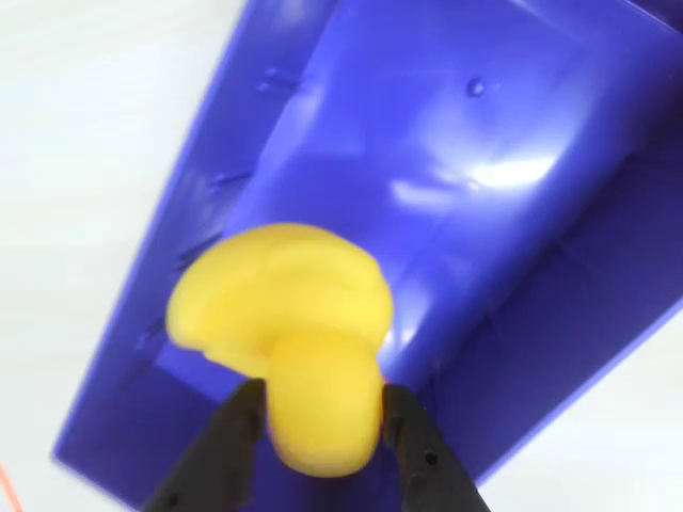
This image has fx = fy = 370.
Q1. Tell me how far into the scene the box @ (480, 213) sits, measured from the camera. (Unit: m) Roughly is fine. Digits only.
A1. 0.16

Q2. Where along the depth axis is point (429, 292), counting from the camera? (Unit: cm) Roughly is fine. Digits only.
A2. 17

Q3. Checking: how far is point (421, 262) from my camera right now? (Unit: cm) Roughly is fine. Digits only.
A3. 16

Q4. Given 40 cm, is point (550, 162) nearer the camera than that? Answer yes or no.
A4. Yes

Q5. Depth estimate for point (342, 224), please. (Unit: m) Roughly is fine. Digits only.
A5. 0.17

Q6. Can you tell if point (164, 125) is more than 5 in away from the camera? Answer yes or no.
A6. Yes

